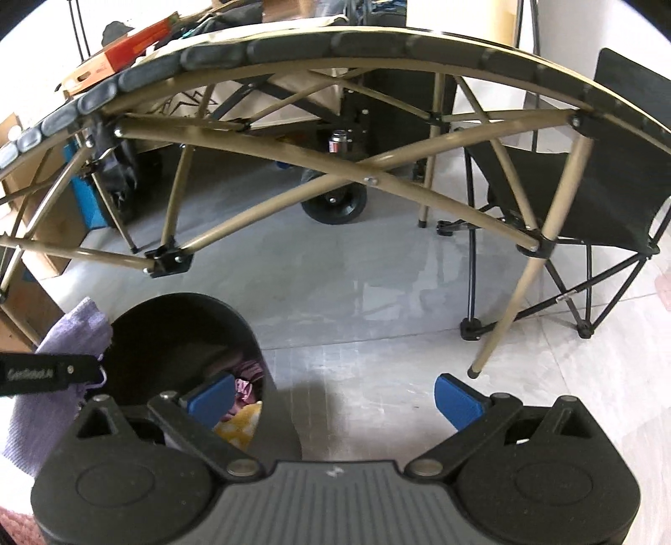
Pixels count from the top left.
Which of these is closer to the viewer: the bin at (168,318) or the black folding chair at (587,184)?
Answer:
The bin is in front.
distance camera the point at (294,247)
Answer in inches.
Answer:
29.3in from the camera.
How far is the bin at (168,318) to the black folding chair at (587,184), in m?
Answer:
Approximately 0.742m.
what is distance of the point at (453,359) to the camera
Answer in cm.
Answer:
I'd say 54.4cm.
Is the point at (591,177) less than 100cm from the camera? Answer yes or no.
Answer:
yes
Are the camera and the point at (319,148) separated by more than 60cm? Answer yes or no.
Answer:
yes
